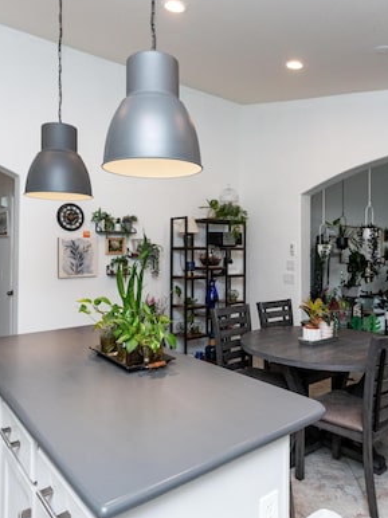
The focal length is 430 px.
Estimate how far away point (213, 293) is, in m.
5.137
